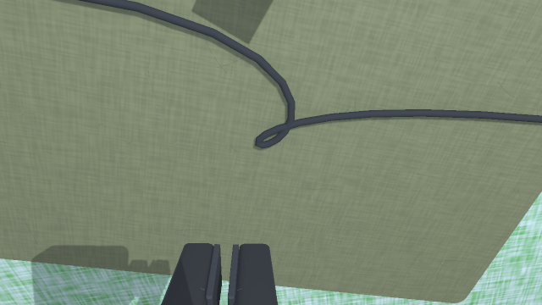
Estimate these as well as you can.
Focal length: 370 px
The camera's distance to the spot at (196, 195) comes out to 29.0 centimeters.
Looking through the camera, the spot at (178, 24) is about 22.0 centimeters away.
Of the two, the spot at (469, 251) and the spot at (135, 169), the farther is the spot at (469, 251).
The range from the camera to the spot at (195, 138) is 26.4 centimeters.
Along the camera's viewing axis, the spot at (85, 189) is 28.1 centimeters out.
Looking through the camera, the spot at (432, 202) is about 30.8 centimeters away.
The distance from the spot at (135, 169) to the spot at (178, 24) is 11.3 centimeters.
